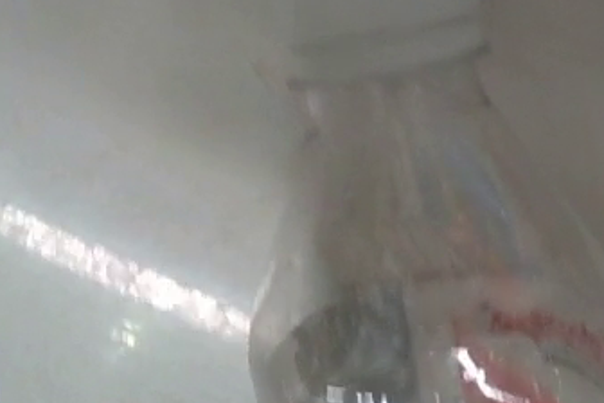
Prompt: Hey, is the bottle at pixel (x=495, y=340) within 6 centimeters of your fingertips right now? Return a boolean.
Response: True

